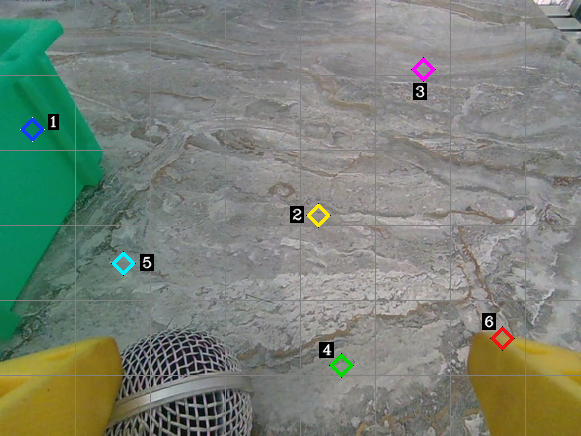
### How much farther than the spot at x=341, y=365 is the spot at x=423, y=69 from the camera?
Around 5.2 inches, I think.

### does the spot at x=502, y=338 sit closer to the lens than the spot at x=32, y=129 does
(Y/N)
Y

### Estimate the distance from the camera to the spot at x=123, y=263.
Estimated at 6.9 inches.

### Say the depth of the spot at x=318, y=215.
7.5 inches or so.

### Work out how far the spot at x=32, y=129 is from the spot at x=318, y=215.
It comes to 5.5 inches.

